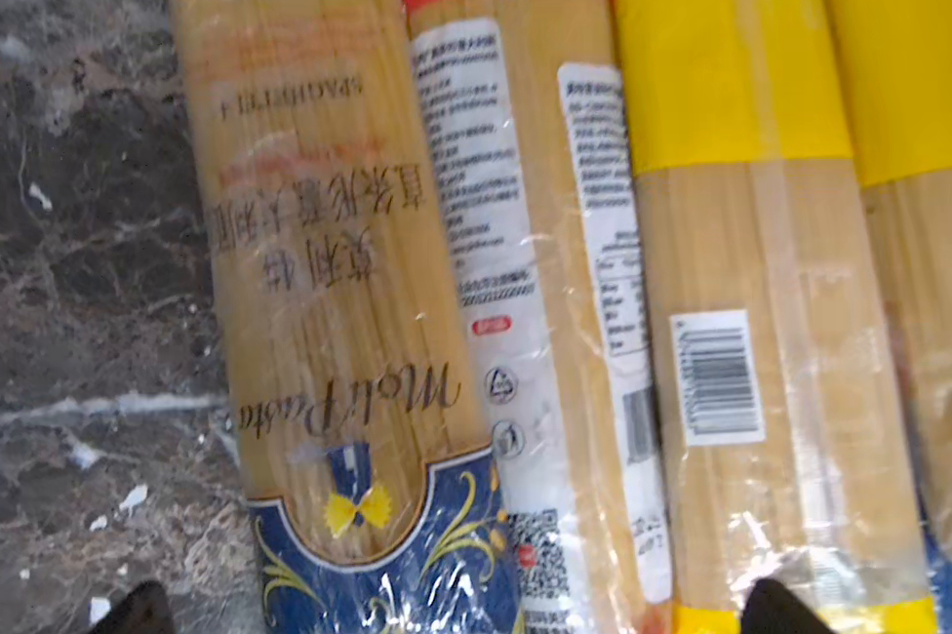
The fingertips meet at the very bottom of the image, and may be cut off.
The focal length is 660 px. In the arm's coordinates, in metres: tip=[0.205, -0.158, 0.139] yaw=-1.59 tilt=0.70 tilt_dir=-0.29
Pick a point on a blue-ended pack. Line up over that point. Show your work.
Blue-ended pack: at (335, 242)
Spot straight below the gripper: (374, 509)
Gap right in the picture ≈ -0.012 m
Gap up in the picture ≈ 0.071 m
Picture right, in the arm's axes = (cos(yaw), sin(yaw)) = (cos(-1.59), sin(-1.59)) = (-0.019, -1.000)
Picture up, in the arm's axes = (-sin(yaw), cos(yaw)) = (1.000, -0.019)
Move = gap right × picture right + gap up × picture up = -0.012 × (-0.019, -1.000) + 0.071 × (1.000, -0.019) = (0.071, 0.011) m
Goal = tip + move = (0.205, -0.158) + (0.071, 0.011) = (0.276, -0.147) m
Distance to move = √(0.071² + 0.011²) = 0.072 m
Already lined up (within 0.02 m)? 0.072 ≥ 0.02, so no
